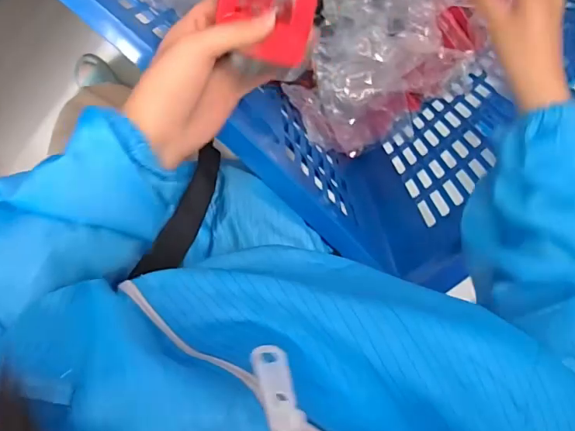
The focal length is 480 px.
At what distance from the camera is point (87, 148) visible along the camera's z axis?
256 mm

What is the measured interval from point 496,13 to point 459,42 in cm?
29.2

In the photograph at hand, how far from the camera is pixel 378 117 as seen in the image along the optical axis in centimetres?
64.5

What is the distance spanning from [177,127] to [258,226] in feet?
0.346

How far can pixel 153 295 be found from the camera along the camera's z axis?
233 millimetres

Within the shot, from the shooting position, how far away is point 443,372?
17.4 centimetres

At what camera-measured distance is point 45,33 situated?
867mm

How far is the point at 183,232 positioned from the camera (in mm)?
350

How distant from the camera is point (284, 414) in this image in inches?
5.20

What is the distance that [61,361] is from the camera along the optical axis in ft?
0.568

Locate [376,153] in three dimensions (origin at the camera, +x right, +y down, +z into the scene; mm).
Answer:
(121, -83, 634)

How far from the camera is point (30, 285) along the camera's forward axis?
9.79 inches

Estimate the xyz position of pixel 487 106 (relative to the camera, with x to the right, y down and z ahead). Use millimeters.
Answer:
(246, -128, 531)

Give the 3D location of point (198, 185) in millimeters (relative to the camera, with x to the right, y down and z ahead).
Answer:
(-71, -24, 378)
